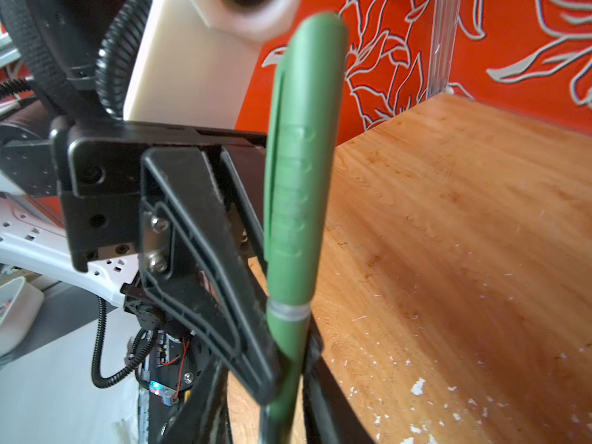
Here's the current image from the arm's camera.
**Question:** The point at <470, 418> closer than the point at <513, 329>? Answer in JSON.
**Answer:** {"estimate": true}

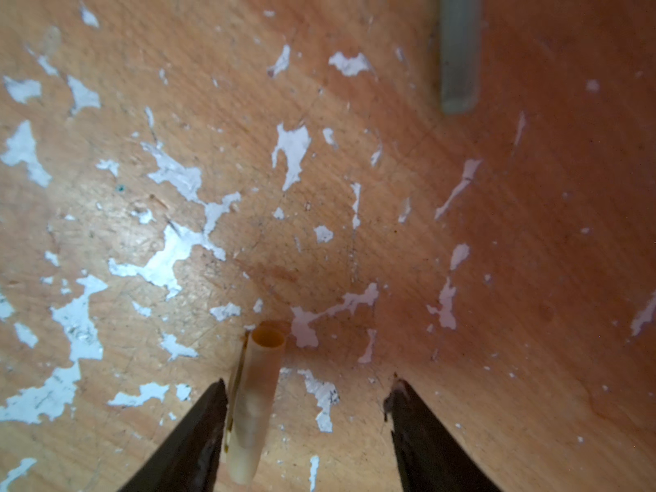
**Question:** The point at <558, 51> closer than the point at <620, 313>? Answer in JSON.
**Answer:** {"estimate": true}

